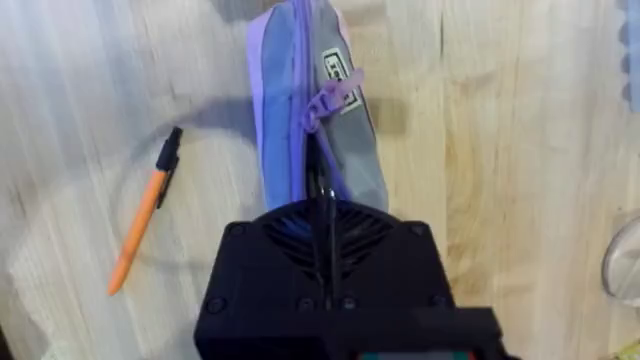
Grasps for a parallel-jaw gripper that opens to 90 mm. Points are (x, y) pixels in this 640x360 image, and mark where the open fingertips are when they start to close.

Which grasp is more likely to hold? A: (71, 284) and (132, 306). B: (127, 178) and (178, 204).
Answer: B

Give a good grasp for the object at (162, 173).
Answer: [[115, 189], [178, 225]]

